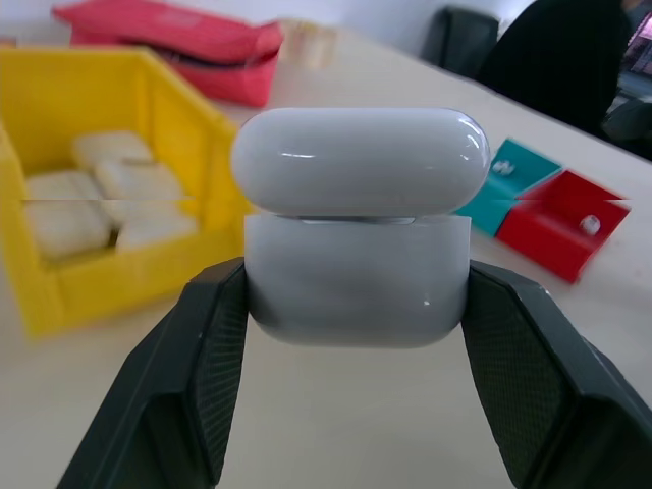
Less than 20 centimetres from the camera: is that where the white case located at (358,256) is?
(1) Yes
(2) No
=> 1
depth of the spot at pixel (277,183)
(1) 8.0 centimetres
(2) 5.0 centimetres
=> 1
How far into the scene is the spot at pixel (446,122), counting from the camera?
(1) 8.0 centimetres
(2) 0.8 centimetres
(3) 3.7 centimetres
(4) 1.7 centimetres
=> 1
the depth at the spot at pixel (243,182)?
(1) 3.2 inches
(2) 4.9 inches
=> 1
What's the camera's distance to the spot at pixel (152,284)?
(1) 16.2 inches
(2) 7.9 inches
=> 2
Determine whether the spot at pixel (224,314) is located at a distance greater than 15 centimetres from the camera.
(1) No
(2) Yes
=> 1
